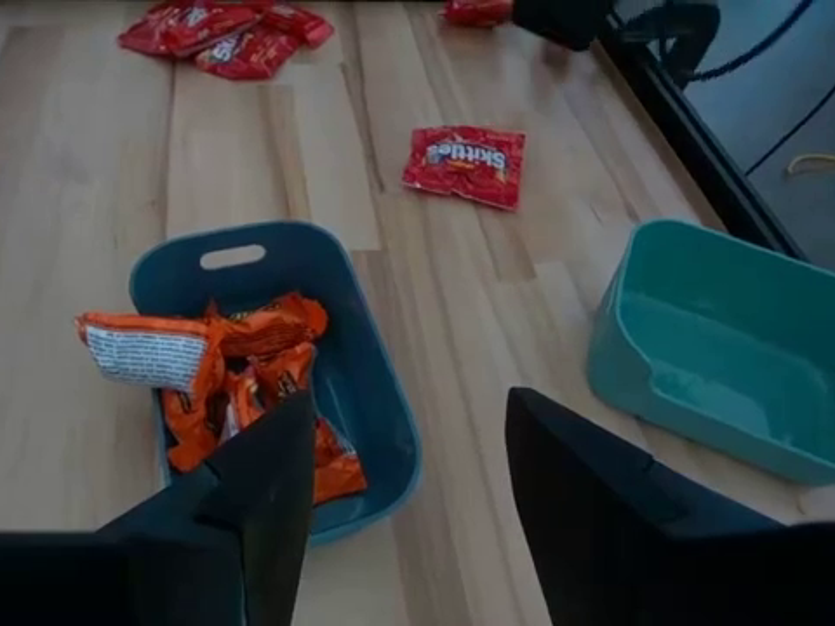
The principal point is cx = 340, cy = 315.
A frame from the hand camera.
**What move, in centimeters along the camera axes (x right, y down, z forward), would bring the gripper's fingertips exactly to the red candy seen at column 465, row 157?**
7.4, -13.1, 28.9

